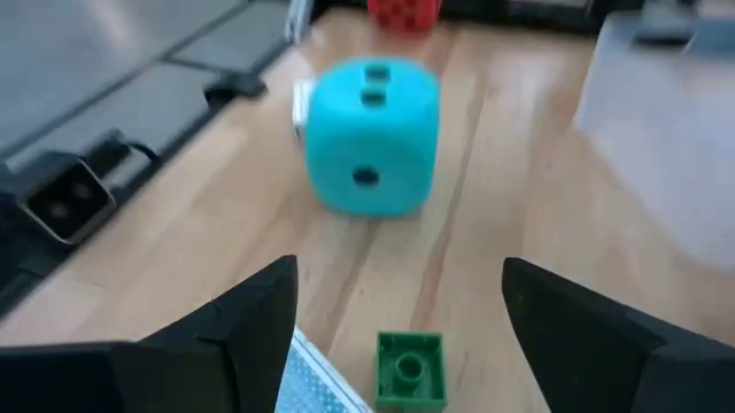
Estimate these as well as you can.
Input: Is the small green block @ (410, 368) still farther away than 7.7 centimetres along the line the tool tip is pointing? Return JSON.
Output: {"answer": false}
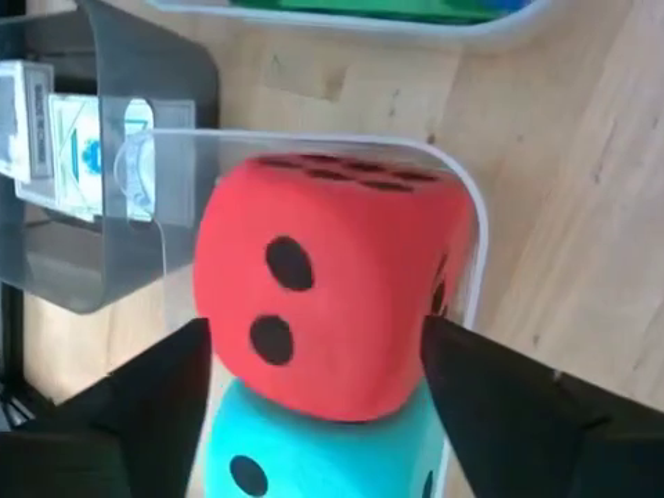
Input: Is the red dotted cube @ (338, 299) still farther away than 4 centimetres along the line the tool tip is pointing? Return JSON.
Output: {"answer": false}
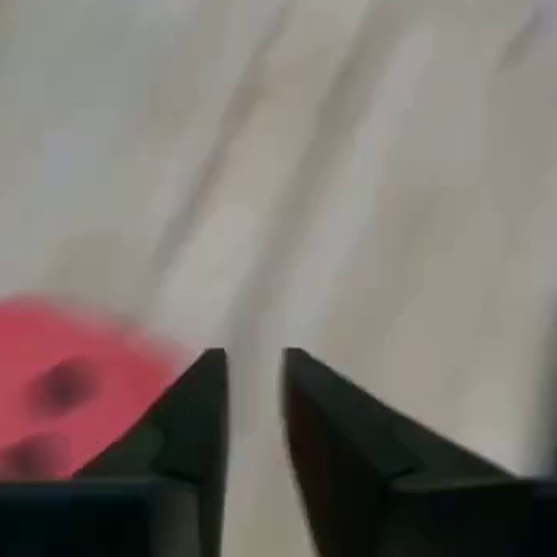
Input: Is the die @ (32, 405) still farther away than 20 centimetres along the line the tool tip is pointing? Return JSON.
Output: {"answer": false}
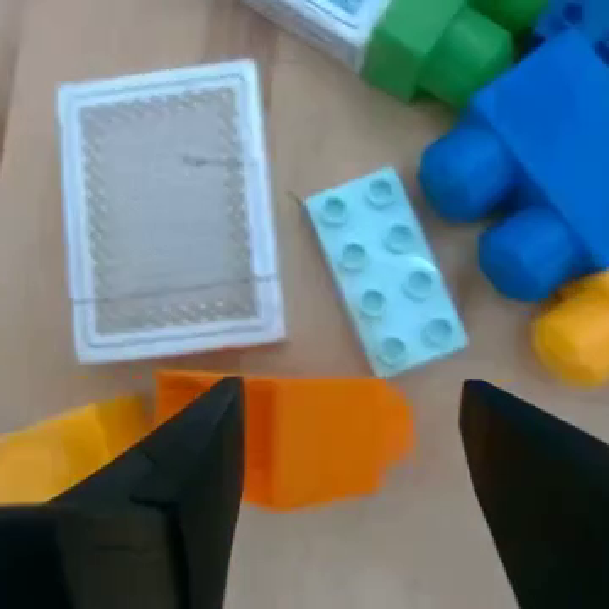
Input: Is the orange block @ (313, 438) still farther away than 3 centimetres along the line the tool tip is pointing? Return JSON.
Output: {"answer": false}
